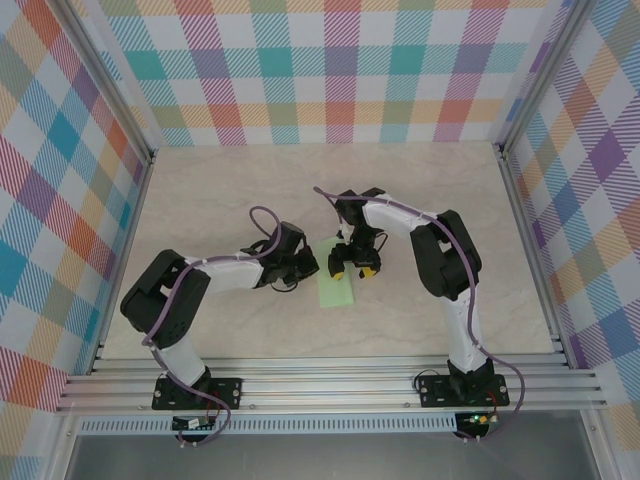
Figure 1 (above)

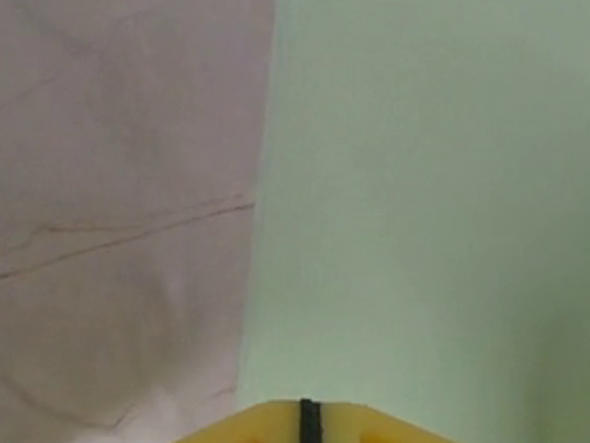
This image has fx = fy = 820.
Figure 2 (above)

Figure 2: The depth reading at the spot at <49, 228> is 4 inches.
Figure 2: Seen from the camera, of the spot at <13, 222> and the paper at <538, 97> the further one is the paper at <538, 97>.
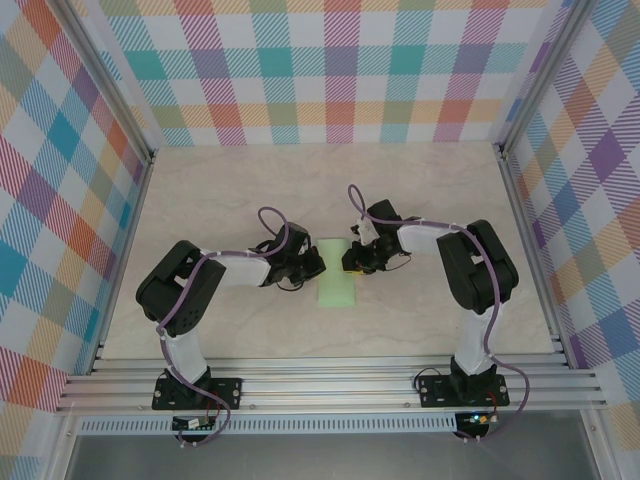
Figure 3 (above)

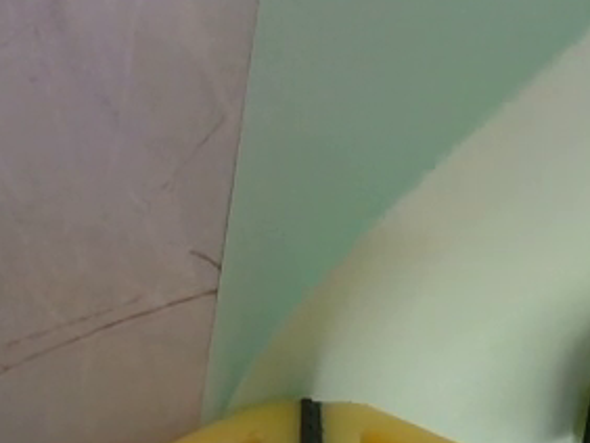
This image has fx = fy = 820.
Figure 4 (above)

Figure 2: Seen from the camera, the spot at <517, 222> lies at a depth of 5 inches.
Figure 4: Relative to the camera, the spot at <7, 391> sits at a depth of 3 inches.
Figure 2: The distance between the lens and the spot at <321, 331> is 5 inches.
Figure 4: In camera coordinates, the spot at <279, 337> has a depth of 4 inches.
